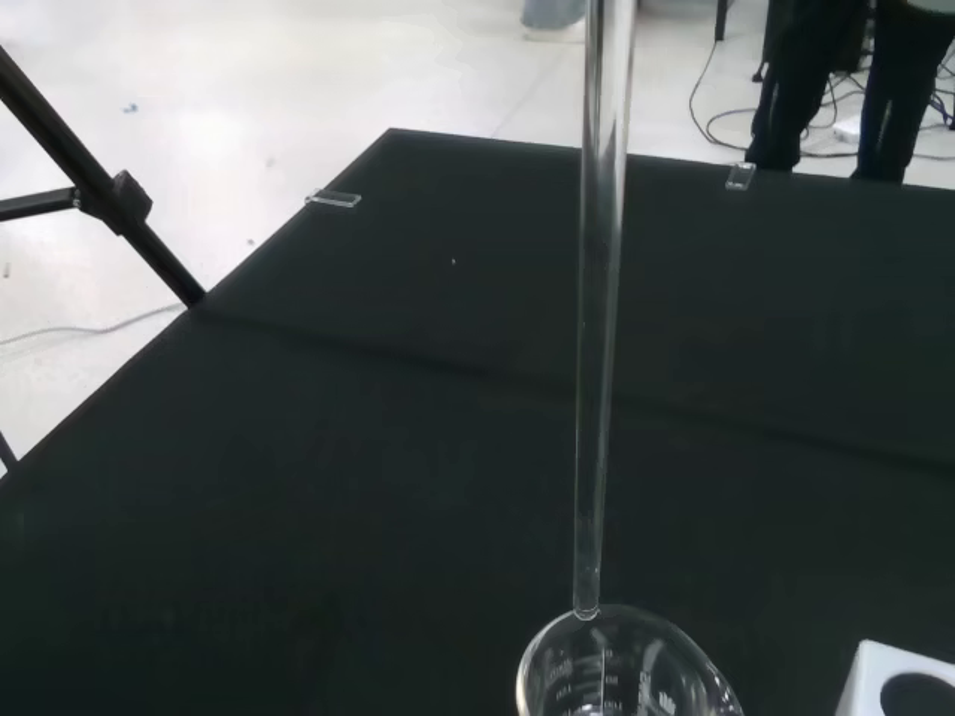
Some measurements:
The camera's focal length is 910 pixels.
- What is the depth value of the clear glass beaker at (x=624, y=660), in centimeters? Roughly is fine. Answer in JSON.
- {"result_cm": 35}
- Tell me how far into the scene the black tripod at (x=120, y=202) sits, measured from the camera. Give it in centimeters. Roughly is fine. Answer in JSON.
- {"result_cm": 66}
